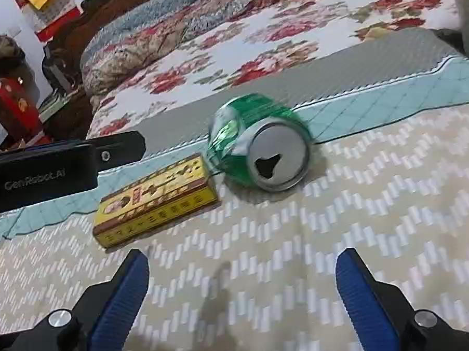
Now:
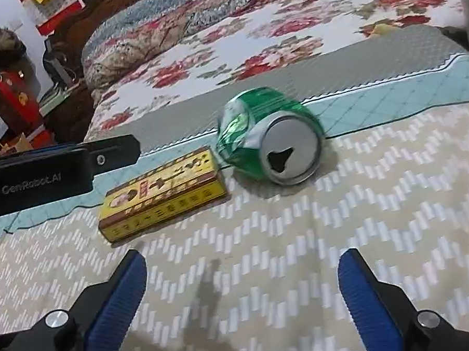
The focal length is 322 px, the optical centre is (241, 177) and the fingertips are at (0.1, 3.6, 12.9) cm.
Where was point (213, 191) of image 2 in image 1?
[204, 197]
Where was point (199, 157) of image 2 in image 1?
[191, 164]
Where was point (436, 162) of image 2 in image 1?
[425, 166]
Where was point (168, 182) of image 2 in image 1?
[160, 189]
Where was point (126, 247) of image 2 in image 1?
[120, 251]
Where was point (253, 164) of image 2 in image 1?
[241, 171]
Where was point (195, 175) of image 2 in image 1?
[186, 182]
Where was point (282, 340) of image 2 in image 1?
[267, 344]
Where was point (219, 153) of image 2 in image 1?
[210, 160]
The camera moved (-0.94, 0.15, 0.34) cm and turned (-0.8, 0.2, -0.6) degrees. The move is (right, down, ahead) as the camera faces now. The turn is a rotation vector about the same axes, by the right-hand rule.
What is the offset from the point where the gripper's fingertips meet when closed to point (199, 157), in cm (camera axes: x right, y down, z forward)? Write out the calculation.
Match in image 1: (191, 164)
Lens distortion: small
Without the rotation = (191, 164) rotated by (0.8, -0.2, 0.6) degrees = (190, 159)
Parallax in x = 190 − 199 = -9 px, too small to triangulate
Depth by eye ≈ 29.7 cm
Right of the camera = (x − centre x) × depth ÷ focal length = (199 − 241) × 29.7 ÷ 322 = -3.9 cm
Down from the camera = (y − centre y) × depth ÷ focal length = (157 − 177) × 29.7 ÷ 322 = -1.8 cm
From the fingertips = (right, down, depth) − fingertips = (-3.9, -1.8, 29.7) − (0.1, 3.6, 12.9) = (-4.0, -5.4, 16.8) cm
If I closed now, would that point be between the fingertips? no
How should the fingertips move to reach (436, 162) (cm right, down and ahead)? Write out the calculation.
Match in image 1: (425, 166)
Lens distortion: too large to triangulate
Depth by eye ≈ 21.3 cm
Right of the camera ≈ 14.8 cm
Down from the camera ≈ -1.2 cm
From the fingertips = (right, down, depth) − fingertips = (14.8, -1.2, 21.3) − (0.1, 3.6, 12.9) = (14.7, -4.8, 8.4) cm
If I closed now, would that point be between the fingertips? no
